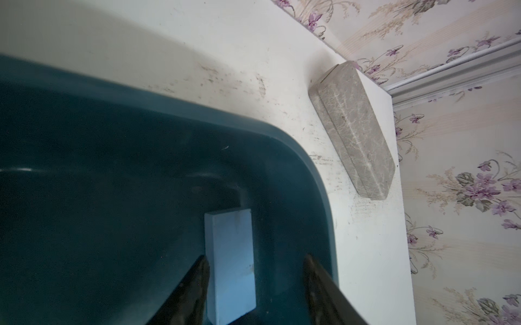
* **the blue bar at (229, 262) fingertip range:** 2.7 centimeters
